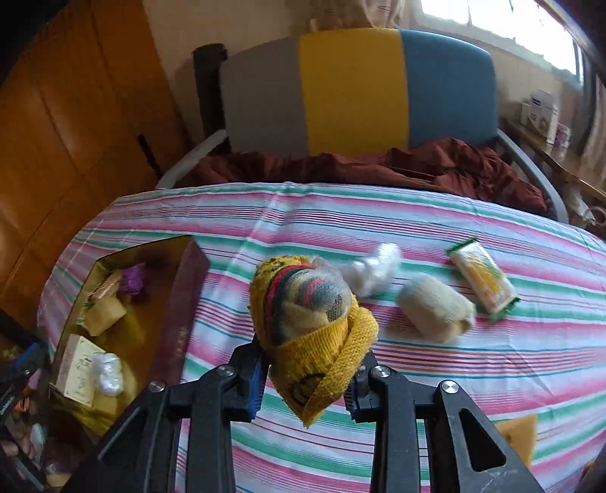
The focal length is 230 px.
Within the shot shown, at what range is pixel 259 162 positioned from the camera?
505mm

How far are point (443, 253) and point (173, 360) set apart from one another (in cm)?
34.1

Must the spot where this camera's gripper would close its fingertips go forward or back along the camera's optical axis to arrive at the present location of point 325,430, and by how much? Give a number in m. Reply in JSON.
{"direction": "forward", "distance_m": 0.035}

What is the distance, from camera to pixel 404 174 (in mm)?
417

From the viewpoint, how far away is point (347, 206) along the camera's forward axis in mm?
343

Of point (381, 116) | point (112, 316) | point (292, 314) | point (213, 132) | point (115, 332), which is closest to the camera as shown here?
point (292, 314)

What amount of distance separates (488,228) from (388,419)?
1.166ft

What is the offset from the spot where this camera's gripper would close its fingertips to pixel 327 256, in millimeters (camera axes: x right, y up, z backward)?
(30, 48, -159)

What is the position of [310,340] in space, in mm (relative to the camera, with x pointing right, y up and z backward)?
(3, -27, -81)

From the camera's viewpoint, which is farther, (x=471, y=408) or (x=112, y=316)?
(x=112, y=316)

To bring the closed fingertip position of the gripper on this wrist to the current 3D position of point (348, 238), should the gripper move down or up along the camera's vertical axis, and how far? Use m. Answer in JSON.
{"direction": "up", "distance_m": 0.072}

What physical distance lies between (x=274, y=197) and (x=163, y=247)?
7.91 inches

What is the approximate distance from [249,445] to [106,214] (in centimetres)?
86.3

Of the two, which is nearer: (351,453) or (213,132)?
(351,453)

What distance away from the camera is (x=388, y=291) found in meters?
0.243

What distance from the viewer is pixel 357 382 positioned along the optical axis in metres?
0.076

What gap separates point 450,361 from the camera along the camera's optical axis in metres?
0.180

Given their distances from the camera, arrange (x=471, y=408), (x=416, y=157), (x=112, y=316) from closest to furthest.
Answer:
(x=471, y=408) → (x=112, y=316) → (x=416, y=157)

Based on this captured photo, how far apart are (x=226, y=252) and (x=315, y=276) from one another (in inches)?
10.18

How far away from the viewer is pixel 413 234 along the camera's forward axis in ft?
0.944

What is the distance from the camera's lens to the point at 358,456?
5.66 inches

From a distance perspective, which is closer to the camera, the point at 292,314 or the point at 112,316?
the point at 292,314

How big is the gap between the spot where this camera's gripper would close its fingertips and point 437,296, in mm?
136

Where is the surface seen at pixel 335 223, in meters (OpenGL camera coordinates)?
(0.048, 0.059, -0.323)

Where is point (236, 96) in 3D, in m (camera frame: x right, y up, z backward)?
(-0.273, 0.704, -0.757)

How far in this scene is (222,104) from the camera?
852 mm

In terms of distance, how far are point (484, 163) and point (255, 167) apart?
0.568 meters
